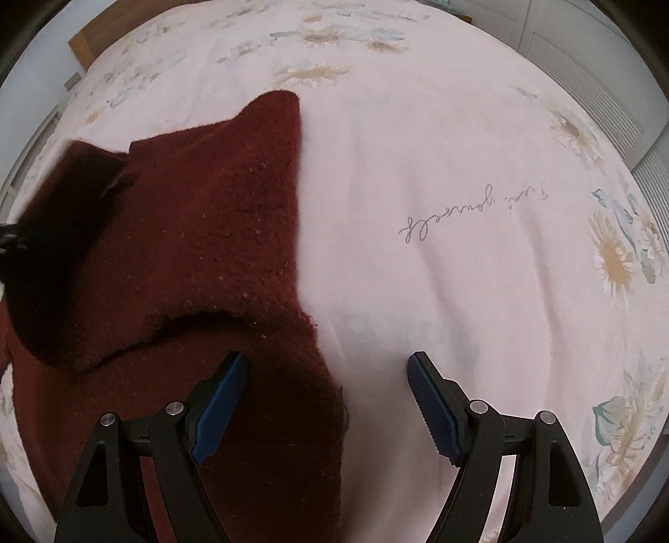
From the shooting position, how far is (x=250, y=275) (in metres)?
0.126

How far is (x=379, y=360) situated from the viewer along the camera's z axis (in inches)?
4.86

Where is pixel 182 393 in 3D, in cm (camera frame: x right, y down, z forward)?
(-8.2, 6.0, 11.8)

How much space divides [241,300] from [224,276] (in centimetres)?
1.7

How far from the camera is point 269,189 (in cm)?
14.0

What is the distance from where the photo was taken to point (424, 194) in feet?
0.488

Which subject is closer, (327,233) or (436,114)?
(327,233)

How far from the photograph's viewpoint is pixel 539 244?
0.436 feet

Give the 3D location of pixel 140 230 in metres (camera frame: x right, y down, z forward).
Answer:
(-0.144, -0.042, 0.155)

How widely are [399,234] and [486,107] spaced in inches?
7.46

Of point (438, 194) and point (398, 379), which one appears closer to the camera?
point (398, 379)

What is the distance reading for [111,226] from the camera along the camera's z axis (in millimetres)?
159

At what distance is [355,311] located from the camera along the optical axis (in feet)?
0.433

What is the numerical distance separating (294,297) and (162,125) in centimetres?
27.4

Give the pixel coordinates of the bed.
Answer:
(460, 167)

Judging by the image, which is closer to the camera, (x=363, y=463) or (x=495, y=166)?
(x=363, y=463)

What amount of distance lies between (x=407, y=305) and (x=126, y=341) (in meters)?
0.178

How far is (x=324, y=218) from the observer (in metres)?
0.150
